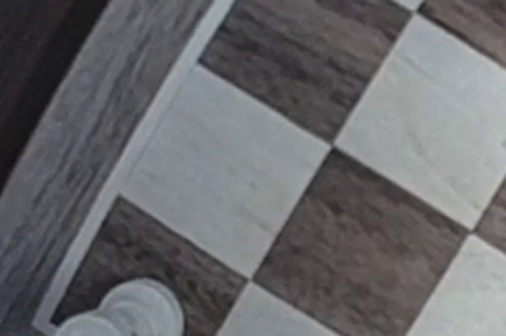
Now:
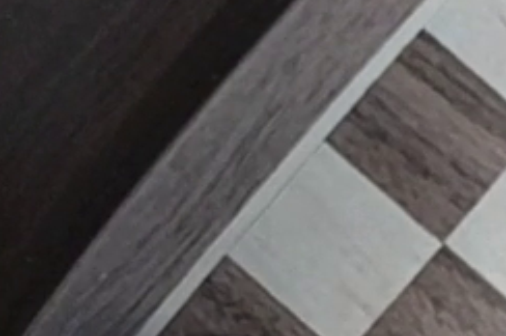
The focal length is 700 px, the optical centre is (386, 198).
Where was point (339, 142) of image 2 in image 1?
[211, 61]
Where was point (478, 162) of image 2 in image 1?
[355, 57]
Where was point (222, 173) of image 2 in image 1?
[104, 113]
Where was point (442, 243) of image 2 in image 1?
[331, 145]
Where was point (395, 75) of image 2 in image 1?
out of view
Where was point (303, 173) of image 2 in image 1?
[181, 98]
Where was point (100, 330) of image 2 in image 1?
[13, 294]
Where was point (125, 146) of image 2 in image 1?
[25, 115]
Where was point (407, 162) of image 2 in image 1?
[282, 69]
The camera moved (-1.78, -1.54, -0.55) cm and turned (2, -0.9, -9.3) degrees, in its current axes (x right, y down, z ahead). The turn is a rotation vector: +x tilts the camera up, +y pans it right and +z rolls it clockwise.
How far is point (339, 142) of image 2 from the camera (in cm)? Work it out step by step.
Match in image 1: (211, 61)
Lens distortion: too large to triangulate
Depth ~ 13.5 cm
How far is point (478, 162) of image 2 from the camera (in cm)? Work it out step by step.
Match in image 1: (355, 57)
Lens distortion: small
With the camera's turn undone = (355, 57) rotated by (-2, 0.9, 9.3) degrees = (387, 80)
Disparity in x = 387 - 478 = -91 px
Pixels from centre = 387 - 386 = 1 px
Depth = (focal length * move right - pixels from centre * move ahead) / disparity = (700 * (-1.78) - 1 * (-0.55)) / (-91) = (-1246 - (-0.55)) / (-91) = -1245.45 / (-91) = 13.7 cm
